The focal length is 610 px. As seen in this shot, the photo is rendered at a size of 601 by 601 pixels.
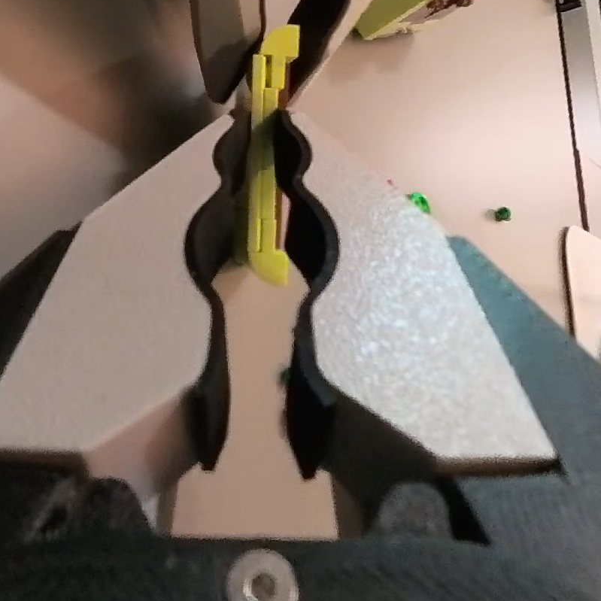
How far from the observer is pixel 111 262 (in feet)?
0.289

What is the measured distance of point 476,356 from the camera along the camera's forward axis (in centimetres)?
7.9

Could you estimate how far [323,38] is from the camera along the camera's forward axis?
14.9 centimetres

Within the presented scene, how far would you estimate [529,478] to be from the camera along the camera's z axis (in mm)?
69

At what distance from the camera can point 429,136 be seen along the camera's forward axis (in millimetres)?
294

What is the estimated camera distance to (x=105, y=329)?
0.079 metres
